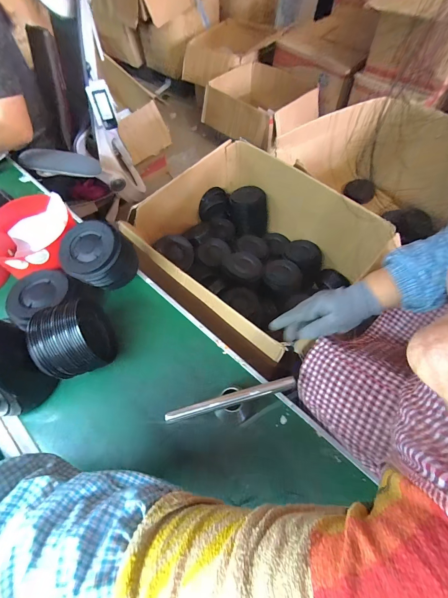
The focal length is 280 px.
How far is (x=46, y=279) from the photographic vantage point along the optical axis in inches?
21.42

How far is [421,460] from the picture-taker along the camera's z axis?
0.631ft

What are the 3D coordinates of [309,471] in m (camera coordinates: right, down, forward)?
(0.132, 0.268, 0.428)

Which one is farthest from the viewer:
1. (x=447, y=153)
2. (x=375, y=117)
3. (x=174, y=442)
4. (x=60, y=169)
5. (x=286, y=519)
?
(x=447, y=153)

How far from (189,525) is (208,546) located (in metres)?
0.02

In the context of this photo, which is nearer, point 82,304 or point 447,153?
point 82,304

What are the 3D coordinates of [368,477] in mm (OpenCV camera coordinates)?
(216, 265, 411)

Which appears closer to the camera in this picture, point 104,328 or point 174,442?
point 174,442

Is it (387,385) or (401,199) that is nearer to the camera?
(387,385)

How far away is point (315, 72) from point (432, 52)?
80.4cm

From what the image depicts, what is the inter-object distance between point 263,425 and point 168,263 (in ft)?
1.39

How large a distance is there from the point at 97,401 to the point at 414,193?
4.741ft

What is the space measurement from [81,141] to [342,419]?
1222mm

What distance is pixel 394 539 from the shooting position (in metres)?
0.14

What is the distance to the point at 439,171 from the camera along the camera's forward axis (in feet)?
3.88

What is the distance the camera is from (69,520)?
23.6 centimetres

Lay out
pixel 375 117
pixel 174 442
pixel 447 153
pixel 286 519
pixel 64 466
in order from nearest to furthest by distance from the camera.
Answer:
pixel 286 519 < pixel 64 466 < pixel 174 442 < pixel 375 117 < pixel 447 153

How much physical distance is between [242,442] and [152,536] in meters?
0.26

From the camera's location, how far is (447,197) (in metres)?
1.19

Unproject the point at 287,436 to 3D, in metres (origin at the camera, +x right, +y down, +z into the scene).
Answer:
(0.104, 0.225, 0.450)

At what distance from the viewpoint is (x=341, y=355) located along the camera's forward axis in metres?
0.44

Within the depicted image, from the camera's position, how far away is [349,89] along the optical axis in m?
1.97

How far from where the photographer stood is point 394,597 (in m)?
0.12
